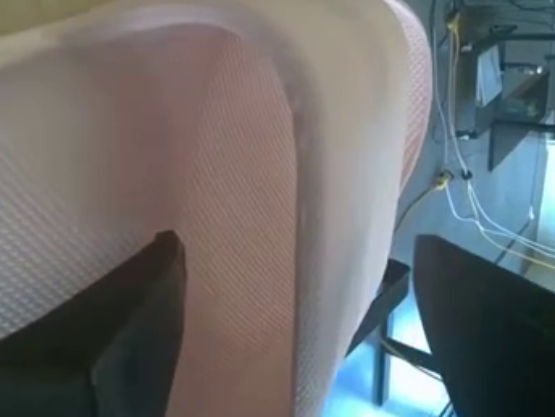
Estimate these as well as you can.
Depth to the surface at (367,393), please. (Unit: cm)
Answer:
roughly 282.3cm
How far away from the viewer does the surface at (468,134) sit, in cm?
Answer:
roughly 312.6cm
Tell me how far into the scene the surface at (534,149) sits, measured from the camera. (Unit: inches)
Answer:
roughly 173.6in
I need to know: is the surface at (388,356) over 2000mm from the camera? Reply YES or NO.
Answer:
YES
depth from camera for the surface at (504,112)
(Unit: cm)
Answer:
roughly 322.8cm
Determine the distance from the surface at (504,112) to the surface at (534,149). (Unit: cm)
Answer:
roughly 139.3cm
